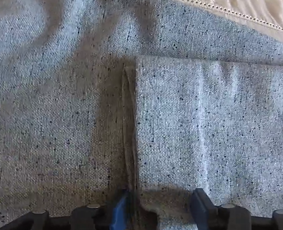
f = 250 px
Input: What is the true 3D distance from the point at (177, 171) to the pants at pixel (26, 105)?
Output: 10.3 cm
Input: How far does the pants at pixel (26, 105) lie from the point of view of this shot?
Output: 14.5 cm
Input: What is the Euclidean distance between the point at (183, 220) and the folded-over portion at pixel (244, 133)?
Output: 7.8 cm
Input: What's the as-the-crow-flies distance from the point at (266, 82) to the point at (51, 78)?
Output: 16.1 cm
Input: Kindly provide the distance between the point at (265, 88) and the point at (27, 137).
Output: 17.5 cm
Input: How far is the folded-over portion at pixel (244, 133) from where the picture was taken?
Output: 16.8 cm
